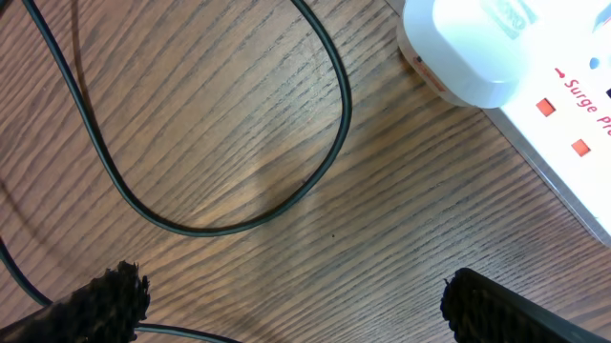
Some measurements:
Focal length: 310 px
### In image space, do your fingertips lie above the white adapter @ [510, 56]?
no

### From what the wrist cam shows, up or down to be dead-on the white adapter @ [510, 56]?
up

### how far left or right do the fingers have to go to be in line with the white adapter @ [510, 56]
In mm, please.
64 millimeters to the right

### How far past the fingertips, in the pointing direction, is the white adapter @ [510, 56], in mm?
29 millimeters

